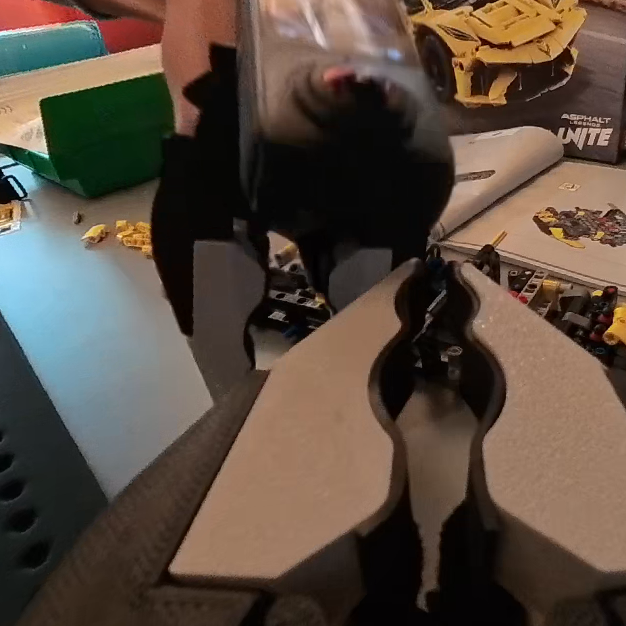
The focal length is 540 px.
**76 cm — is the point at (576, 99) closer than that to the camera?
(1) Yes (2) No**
(1)

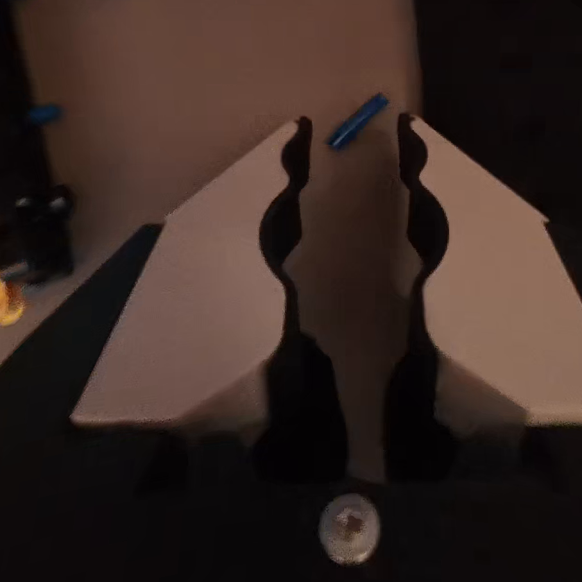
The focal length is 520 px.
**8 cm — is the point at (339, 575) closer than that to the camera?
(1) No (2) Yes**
(2)

